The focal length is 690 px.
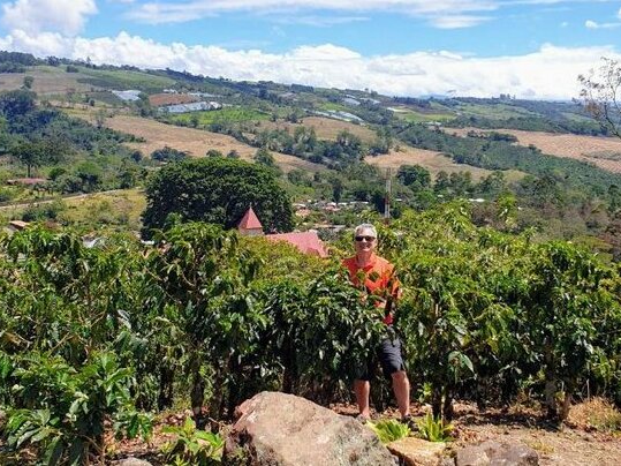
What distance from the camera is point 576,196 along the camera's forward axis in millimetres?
77873

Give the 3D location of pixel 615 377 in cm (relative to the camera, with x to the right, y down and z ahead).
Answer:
(317, 150, 700)

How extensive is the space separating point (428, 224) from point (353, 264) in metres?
4.92

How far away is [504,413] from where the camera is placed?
23.8 feet

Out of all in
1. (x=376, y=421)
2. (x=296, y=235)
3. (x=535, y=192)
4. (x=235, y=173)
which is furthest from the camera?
(x=535, y=192)

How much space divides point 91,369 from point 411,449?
236 centimetres

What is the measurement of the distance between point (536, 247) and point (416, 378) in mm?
1882

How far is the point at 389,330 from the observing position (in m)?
5.69

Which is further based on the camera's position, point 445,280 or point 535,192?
point 535,192

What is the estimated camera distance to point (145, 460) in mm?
4858

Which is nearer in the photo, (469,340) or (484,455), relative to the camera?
(484,455)

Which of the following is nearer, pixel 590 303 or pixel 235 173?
pixel 590 303

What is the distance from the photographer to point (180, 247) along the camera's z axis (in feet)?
18.4

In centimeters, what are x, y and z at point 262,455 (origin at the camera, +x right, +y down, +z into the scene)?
(-30, 139, 430)

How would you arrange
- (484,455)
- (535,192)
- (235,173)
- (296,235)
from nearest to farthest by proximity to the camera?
1. (484,455)
2. (296,235)
3. (235,173)
4. (535,192)

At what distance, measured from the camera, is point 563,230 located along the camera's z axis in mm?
52568

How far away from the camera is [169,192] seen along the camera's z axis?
5901 centimetres

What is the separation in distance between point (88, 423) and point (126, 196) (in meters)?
72.3

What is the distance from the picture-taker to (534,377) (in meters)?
7.21

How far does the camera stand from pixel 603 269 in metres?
6.30

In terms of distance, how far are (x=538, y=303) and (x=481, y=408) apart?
1.74 m

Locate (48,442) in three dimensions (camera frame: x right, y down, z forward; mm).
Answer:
(-1492, 1195, 3973)

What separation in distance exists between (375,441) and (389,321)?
57.7 inches
